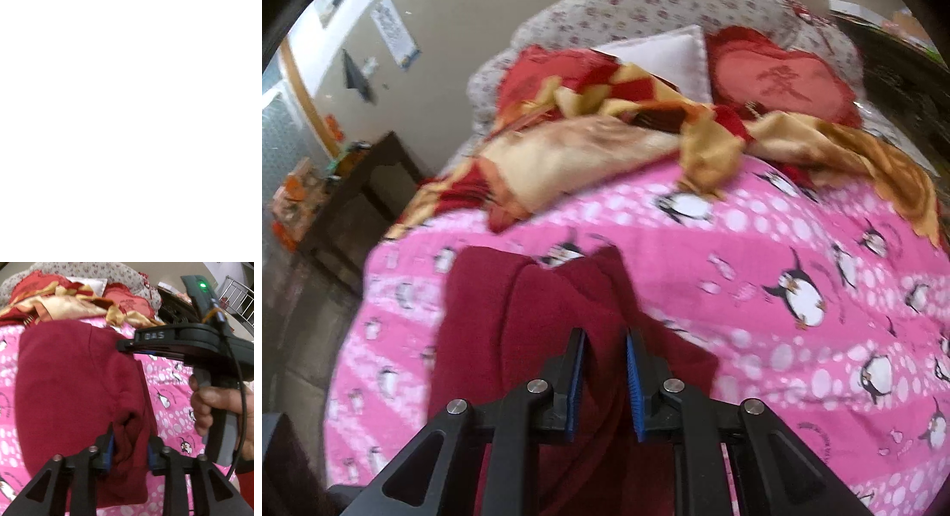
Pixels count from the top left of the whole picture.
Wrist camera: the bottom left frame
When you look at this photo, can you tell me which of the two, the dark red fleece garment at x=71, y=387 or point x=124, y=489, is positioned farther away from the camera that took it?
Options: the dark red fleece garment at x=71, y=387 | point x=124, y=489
the dark red fleece garment at x=71, y=387
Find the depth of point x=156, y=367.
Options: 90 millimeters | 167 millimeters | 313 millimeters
313 millimeters
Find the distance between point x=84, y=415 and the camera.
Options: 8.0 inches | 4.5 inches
4.5 inches
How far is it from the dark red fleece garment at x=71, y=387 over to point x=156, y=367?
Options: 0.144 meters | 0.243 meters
0.243 meters
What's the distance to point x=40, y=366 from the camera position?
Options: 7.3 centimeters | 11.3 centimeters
11.3 centimeters
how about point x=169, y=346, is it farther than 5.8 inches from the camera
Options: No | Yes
No
